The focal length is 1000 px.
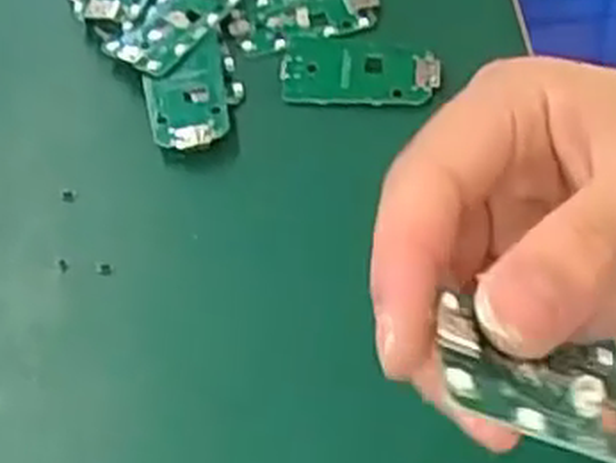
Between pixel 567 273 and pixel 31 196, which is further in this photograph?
pixel 31 196

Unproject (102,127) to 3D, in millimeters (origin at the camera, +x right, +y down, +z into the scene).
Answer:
(-80, -41, 401)

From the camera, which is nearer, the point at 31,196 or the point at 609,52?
the point at 31,196

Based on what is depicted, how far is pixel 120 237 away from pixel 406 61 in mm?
136

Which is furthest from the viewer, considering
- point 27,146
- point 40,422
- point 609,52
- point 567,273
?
point 609,52

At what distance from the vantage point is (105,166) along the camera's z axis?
15.34 inches

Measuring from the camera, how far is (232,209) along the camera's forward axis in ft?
1.256

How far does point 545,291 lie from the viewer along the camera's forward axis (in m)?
0.179

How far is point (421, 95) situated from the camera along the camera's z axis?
15.88 inches

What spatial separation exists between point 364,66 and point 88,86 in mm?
112

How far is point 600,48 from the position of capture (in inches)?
33.10

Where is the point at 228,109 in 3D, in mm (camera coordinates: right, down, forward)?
(-31, -48, 401)

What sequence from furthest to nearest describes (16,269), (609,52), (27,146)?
(609,52), (27,146), (16,269)

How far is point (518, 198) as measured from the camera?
225 mm

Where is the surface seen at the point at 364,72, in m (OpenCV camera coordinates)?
(0.023, -0.066, 0.411)

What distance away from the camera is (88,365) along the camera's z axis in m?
0.344

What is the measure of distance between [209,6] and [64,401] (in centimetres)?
18.5

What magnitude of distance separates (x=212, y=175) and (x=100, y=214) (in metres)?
0.044

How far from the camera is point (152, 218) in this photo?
0.378m

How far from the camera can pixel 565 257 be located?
0.600ft

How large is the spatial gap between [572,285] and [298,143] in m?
0.228

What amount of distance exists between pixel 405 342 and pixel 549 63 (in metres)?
0.087
